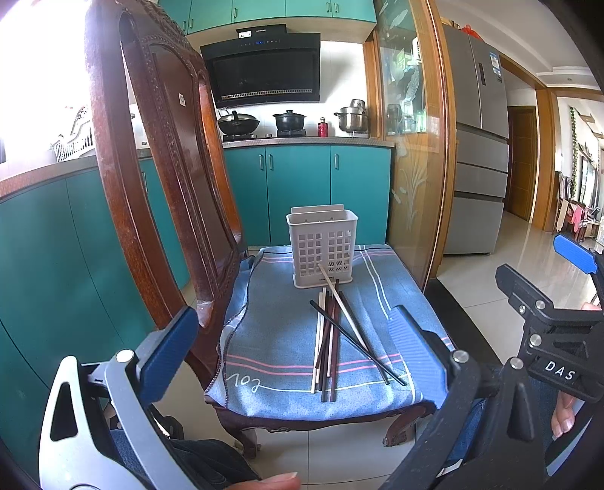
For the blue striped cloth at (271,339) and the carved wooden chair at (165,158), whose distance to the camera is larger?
blue striped cloth
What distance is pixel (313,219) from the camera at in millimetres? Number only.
517
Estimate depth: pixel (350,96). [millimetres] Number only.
1666
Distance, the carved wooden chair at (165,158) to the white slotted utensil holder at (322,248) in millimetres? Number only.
343
